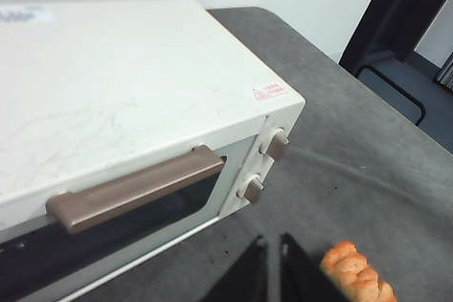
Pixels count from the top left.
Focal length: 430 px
<question>how far ahead along the gripper direction is the handle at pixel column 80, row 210
A rough figure will do.</question>
<answer>About 143 millimeters.</answer>
<question>Left or right: where is the handle relative to the jaws?</question>
<answer>Left.</answer>
